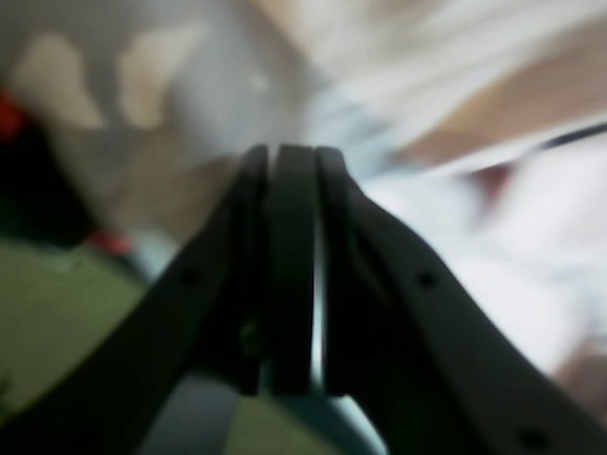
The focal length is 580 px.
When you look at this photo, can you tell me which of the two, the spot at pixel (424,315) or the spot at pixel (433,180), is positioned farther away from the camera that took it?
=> spot at pixel (433,180)
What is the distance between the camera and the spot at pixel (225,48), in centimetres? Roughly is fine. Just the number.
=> 11
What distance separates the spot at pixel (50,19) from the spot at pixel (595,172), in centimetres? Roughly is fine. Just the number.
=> 12
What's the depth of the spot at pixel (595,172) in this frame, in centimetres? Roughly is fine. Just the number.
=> 12
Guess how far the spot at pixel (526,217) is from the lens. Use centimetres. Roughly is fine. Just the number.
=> 12
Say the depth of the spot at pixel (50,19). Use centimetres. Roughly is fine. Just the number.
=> 12
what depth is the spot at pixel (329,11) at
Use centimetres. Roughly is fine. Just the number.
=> 11
